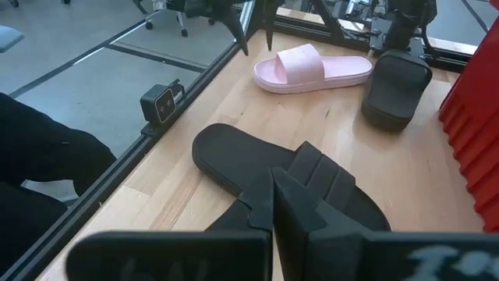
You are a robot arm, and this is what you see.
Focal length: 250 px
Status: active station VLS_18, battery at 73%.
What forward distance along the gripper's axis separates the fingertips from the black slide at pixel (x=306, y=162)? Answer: Approx. 6.1 inches.
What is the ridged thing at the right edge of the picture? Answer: It is a red object with a ridged side, partly cut off by the edge of the photo.
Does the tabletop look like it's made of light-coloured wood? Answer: Yes, it looks like light wood.
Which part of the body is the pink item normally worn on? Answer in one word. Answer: Feet
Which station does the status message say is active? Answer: Station VLS_18
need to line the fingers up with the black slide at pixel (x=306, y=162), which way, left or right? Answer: My answer: right.
